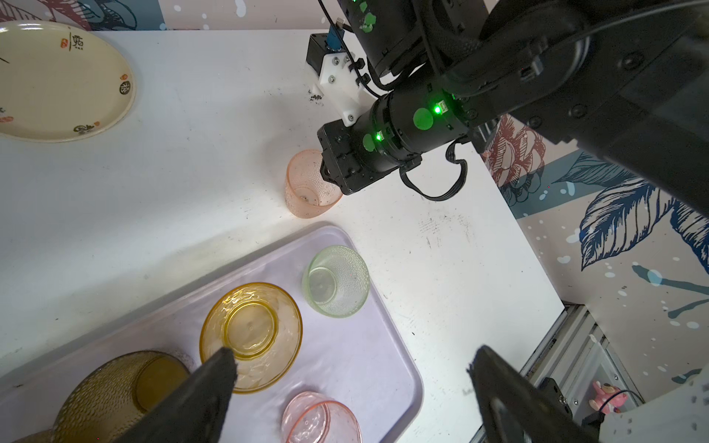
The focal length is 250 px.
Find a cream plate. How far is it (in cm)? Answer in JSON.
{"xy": [57, 81], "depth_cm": 29.2}
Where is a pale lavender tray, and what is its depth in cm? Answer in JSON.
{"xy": [364, 364], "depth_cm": 33.4}
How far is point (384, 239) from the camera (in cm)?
40.9
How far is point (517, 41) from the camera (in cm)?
11.2
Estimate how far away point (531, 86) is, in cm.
11.6
